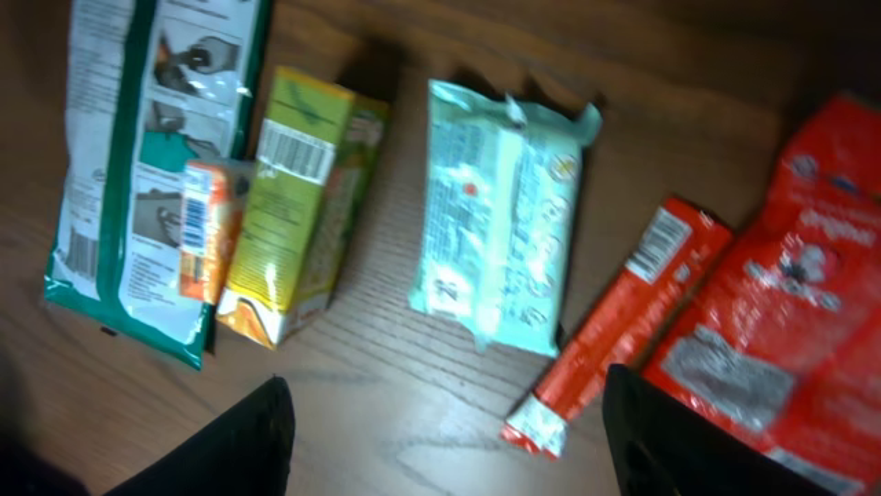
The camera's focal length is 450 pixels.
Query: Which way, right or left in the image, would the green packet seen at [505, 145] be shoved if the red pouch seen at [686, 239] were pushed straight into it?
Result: left
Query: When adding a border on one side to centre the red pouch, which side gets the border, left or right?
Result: right
